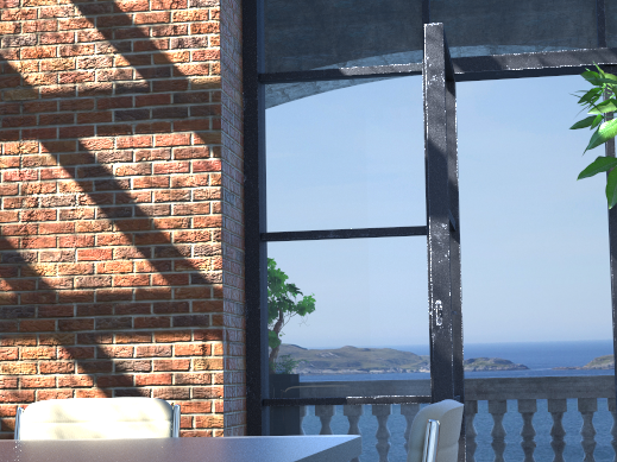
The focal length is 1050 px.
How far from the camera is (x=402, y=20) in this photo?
5.38 m

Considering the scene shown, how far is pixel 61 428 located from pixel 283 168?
229cm

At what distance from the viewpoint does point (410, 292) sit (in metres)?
5.19

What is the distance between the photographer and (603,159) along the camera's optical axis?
486cm

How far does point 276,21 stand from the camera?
551cm

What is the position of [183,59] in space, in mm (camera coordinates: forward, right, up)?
(5075, -585, 806)

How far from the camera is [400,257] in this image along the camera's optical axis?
17.1 ft

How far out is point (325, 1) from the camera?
548 centimetres

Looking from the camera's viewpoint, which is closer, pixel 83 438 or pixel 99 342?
pixel 83 438

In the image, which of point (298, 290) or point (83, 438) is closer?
point (83, 438)

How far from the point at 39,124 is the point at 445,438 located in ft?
12.4

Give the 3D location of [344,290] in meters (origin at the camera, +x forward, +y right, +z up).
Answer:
(5.25, 0.18, -0.30)

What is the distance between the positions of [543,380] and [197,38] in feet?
14.6

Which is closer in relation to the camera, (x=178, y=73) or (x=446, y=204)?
(x=446, y=204)

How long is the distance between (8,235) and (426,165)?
2.04 meters

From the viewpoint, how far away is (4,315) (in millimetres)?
5086

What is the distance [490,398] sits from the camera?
27.2ft

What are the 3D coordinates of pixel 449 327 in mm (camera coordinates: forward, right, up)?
(4295, 583, -396)

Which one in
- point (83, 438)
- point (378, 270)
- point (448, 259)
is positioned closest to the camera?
point (83, 438)

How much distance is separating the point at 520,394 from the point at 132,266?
426cm

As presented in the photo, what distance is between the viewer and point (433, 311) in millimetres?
4319

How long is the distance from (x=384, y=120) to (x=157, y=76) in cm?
114

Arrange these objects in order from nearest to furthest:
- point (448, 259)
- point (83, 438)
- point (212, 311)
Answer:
point (83, 438), point (448, 259), point (212, 311)
